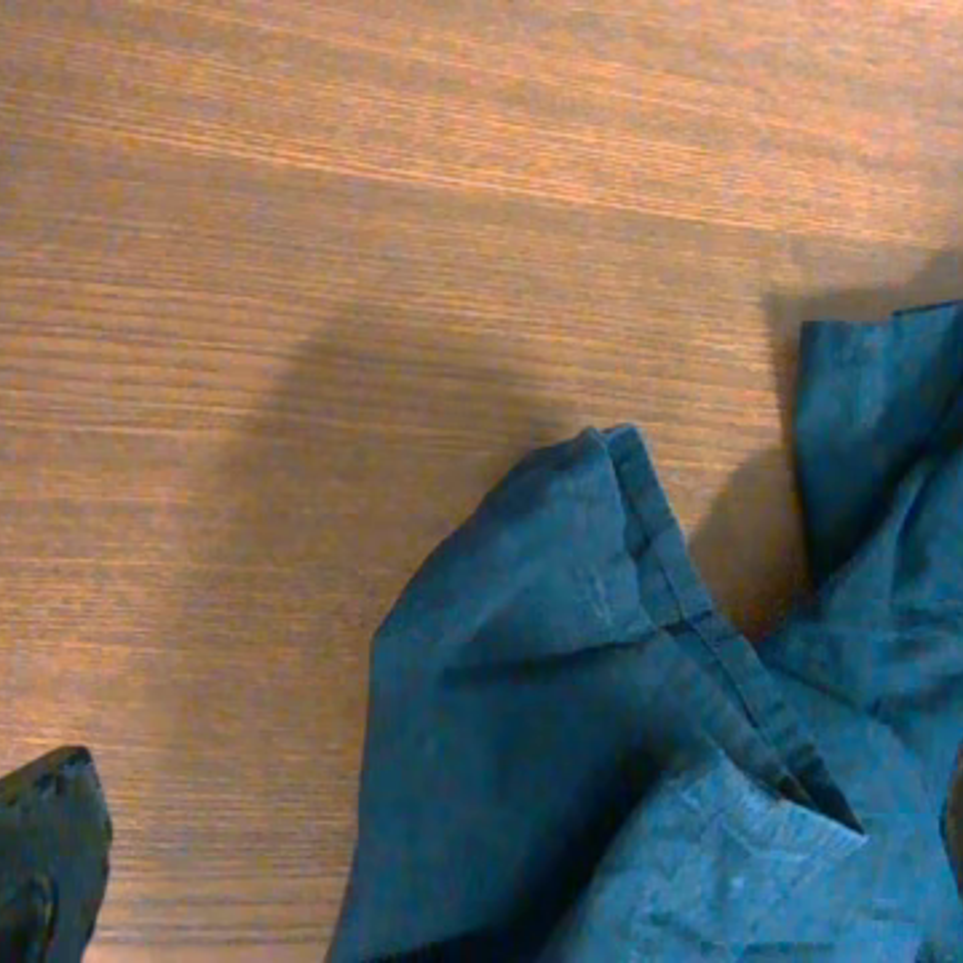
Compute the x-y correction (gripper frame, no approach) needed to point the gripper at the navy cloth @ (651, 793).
Right 1.1 inches and down 3.0 inches
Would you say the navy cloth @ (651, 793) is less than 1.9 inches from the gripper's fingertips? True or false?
False
